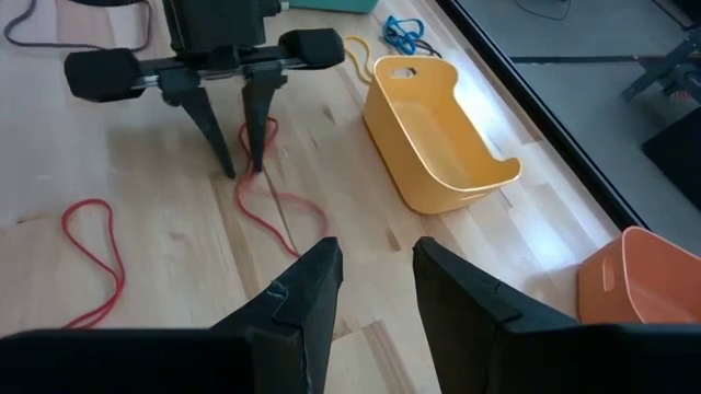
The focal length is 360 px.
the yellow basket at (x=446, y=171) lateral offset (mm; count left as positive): -88
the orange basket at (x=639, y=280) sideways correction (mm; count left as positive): -275
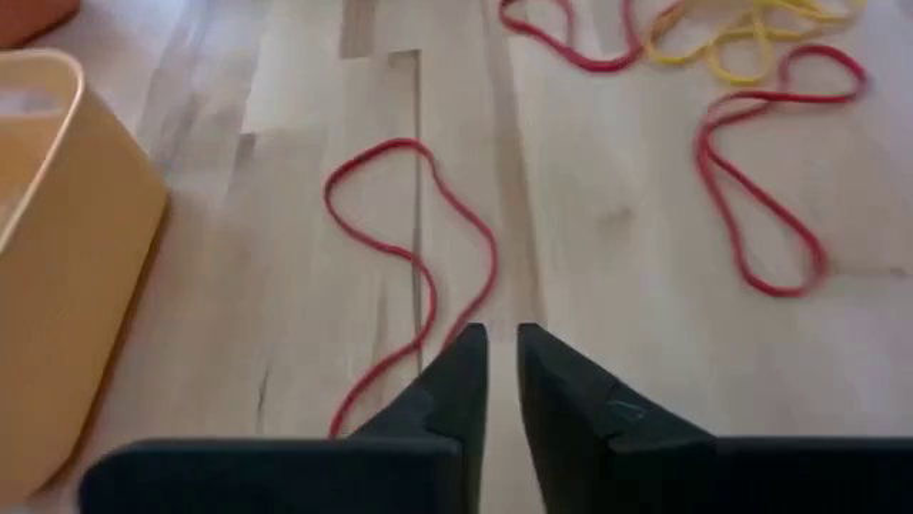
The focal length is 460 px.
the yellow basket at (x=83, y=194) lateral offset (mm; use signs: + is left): +134
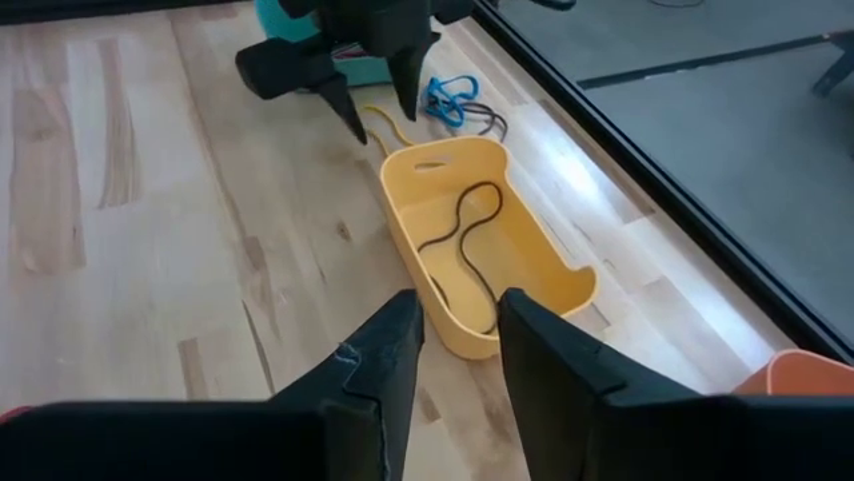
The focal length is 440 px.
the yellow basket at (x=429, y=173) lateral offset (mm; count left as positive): +8
